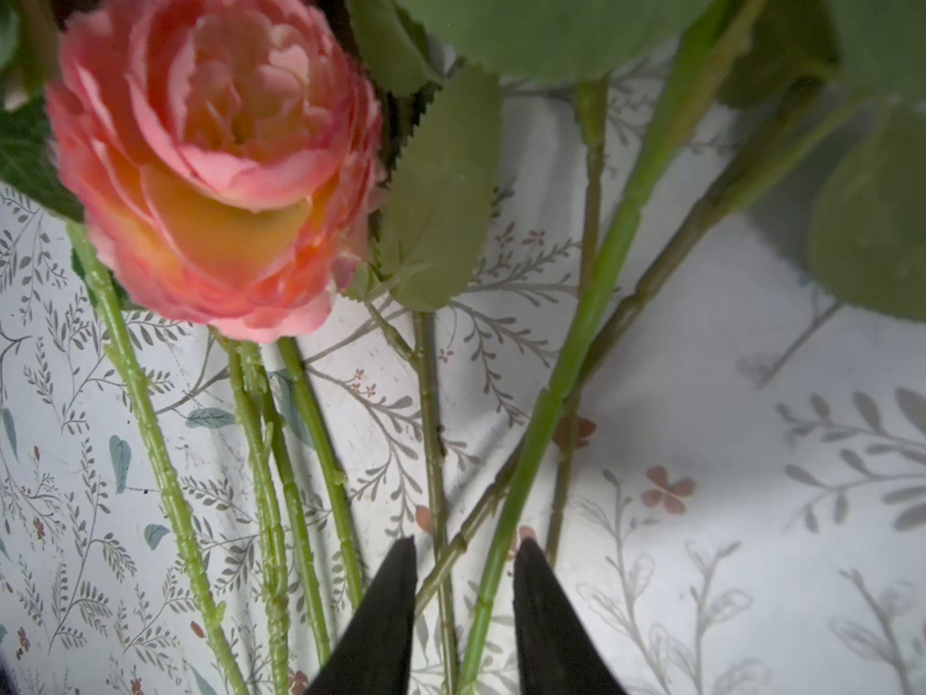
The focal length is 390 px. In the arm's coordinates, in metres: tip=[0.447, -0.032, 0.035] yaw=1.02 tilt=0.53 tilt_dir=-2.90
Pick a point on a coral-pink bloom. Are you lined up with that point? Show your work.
Coral-pink bloom: pixel (212, 174)
Going straight down, the gripper lands at: (493, 527)
Error right in the image ≈ -0.038 m
Error up in the image ≈ 0.081 m
Image right, in the arm's axes = (cos(yaw), sin(yaw)) = (cos(1.02), sin(1.02)) = (0.523, 0.852)
Image up, in the arm's axes = (-sin(yaw), cos(yaw)) = (-0.852, 0.523)
Move = error right × image right + error up × image up = -0.038 × (0.523, 0.852) + 0.081 × (-0.852, 0.523) = (-0.089, 0.010) m
New position = tip + move = (0.447, -0.032) + (-0.089, 0.010) = (0.358, -0.022) m
Length of the move = √((-0.089)² + 0.010²) = 0.090 m
Lined up (within 0.02 m)? 0.090 ≥ 0.02, so no
